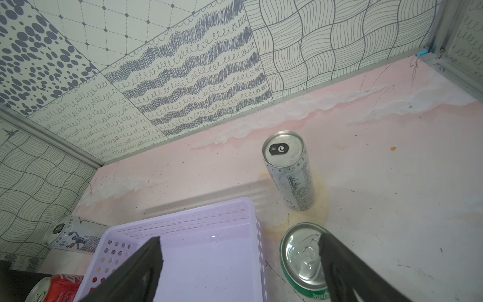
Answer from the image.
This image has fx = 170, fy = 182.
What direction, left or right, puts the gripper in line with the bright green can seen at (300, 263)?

right

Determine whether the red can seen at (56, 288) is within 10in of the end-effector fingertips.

nope

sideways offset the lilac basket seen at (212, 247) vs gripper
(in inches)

left: 2.2in

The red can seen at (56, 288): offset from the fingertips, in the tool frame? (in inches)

left: 12.7in, then down: 9.8in, then forward: 3.8in

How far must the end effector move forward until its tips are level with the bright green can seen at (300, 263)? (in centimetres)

4.1cm

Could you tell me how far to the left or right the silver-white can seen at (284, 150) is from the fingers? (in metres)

right: 0.055m

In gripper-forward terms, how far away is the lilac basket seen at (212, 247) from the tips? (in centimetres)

15.2cm

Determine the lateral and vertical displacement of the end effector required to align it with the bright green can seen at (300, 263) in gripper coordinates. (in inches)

right: 2.4in, then down: 3.3in

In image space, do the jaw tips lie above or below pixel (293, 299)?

above

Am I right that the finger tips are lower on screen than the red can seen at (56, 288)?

nope

